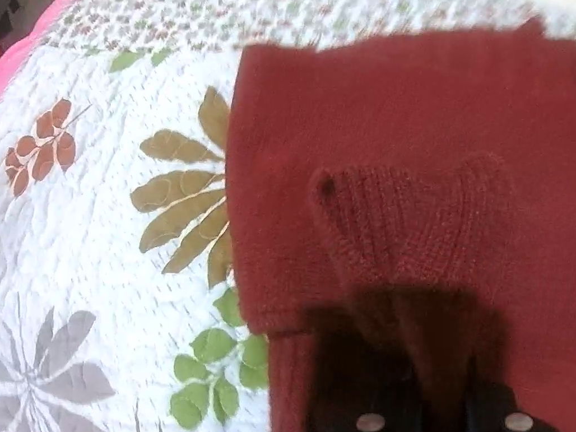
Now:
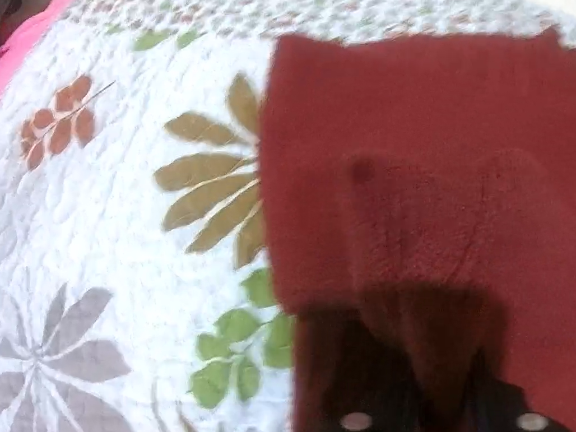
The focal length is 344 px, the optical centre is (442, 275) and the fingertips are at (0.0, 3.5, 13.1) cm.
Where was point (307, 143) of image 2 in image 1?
[277, 154]
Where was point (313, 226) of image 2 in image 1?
[285, 239]
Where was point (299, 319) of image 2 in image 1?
[272, 337]
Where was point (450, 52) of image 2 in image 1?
[427, 49]
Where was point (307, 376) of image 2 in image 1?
[284, 395]
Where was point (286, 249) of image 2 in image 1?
[255, 265]
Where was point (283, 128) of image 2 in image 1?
[250, 140]
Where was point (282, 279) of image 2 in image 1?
[252, 296]
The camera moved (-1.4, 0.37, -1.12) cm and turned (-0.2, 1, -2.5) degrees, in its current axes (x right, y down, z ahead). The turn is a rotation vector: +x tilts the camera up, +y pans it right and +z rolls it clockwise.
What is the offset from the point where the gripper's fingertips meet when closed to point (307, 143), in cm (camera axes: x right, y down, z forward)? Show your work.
Same point in image 1: (277, 154)
Lens distortion: too large to triangulate
Depth by eye ≈ 16.6 cm
Right of the camera ≈ -7.3 cm
Down from the camera ≈ -7.1 cm
Offset = (right, down, depth) - fingertips = (-7.3, -7.1, 16.6) - (0.0, 3.5, 13.1) = (-7.3, -10.6, 3.5) cm
Would the fingertips close on that exact spot? no
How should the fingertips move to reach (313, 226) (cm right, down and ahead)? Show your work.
Same point in image 1: (285, 239)
Lens distortion: too large to triangulate
Depth by eye ≈ 14.9 cm
Right of the camera ≈ -5.9 cm
Down from the camera ≈ -2.2 cm
Offset = (right, down, depth) - fingertips = (-5.9, -2.2, 14.9) - (0.0, 3.5, 13.1) = (-5.9, -5.7, 1.8) cm
Would the fingertips close on that exact spot? no
